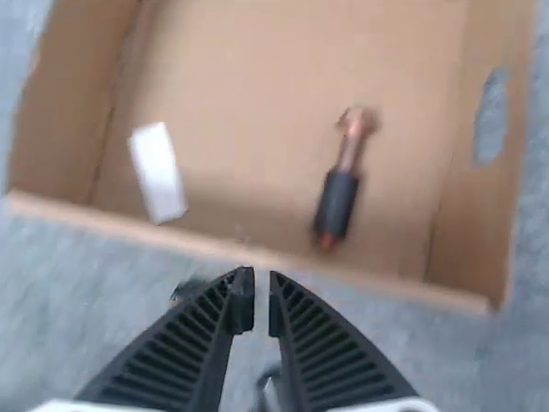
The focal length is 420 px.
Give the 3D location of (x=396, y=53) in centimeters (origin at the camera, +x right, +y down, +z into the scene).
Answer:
(7.0, -8.7, 24.0)

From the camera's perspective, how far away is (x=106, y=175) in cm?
22.6

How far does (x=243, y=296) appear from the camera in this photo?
0.115m

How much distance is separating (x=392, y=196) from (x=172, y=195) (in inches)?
4.66

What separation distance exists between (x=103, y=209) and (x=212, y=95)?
84mm

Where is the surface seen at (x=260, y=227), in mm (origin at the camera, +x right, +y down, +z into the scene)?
(-7, 11, 222)

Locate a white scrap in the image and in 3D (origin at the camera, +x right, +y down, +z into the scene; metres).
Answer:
(158, 173), at (-0.062, -0.017, 0.226)

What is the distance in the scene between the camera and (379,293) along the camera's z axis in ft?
0.724

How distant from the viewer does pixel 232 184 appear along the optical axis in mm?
226

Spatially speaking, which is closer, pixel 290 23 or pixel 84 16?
pixel 84 16

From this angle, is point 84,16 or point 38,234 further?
point 38,234

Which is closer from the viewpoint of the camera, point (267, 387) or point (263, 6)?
point (267, 387)

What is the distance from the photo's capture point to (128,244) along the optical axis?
22.3cm

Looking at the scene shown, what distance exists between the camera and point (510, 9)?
0.196 m

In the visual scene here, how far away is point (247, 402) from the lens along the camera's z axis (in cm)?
21.3

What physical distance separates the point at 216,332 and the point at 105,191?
0.492 ft

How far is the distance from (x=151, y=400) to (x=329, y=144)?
0.175 m

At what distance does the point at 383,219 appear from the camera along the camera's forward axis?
0.735 feet
